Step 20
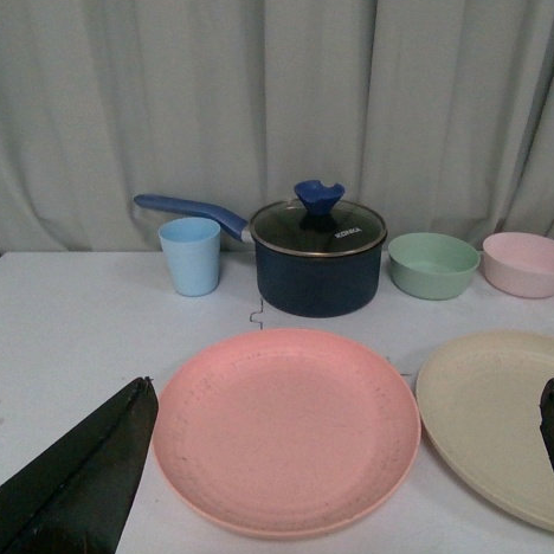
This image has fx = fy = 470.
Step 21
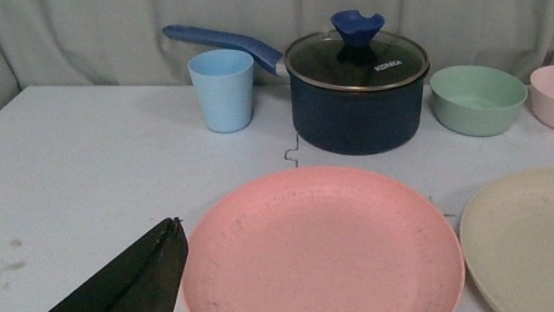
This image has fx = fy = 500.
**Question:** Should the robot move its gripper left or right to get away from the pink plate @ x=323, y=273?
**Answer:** right

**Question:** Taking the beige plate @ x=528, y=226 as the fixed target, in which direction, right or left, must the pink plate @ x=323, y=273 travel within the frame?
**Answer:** right

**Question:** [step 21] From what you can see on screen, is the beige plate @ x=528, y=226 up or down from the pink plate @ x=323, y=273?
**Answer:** up

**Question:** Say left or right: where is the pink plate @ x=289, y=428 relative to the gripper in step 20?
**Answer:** left

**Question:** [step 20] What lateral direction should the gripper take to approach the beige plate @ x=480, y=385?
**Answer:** right

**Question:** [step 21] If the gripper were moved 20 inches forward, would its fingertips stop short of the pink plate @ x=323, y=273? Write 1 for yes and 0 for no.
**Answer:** 0

